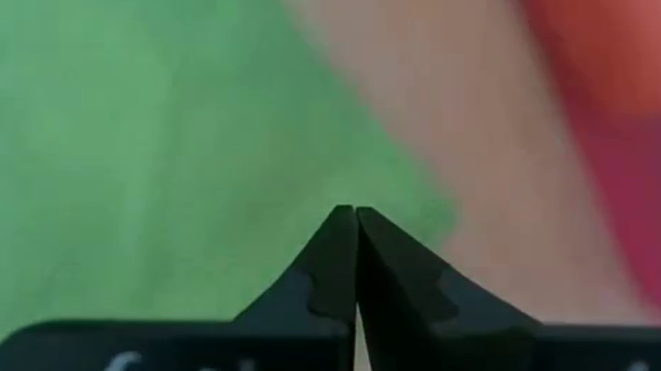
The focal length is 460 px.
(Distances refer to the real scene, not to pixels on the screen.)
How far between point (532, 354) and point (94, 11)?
0.14 m

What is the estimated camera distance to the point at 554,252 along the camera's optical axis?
0.15 metres

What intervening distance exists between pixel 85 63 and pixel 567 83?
0.15 meters

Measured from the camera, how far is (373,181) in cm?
14.1

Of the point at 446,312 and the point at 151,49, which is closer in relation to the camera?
the point at 446,312

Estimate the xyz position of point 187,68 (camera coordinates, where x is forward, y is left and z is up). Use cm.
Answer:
(13.4, 4.3, 3.6)

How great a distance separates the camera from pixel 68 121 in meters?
0.13

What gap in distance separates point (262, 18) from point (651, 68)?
113mm

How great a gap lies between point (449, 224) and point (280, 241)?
0.05m

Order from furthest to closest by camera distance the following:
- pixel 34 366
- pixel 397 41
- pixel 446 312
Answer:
pixel 397 41 → pixel 446 312 → pixel 34 366

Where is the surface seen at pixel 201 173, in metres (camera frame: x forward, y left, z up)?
(0.132, 0.038, 0.004)

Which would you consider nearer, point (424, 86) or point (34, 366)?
point (34, 366)

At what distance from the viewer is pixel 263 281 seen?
0.13 metres

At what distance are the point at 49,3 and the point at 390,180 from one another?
0.12 m

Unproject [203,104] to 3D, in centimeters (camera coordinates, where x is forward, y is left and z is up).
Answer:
(13.4, 3.8, 2.4)

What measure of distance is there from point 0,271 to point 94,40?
7.1 cm

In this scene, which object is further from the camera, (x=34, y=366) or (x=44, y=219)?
(x=44, y=219)

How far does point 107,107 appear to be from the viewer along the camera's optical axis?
0.424ft

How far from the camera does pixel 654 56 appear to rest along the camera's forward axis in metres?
0.13

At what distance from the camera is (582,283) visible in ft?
0.49

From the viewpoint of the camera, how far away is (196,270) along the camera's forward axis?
0.426 feet

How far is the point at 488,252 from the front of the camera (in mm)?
145

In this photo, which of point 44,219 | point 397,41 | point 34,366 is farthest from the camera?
point 397,41
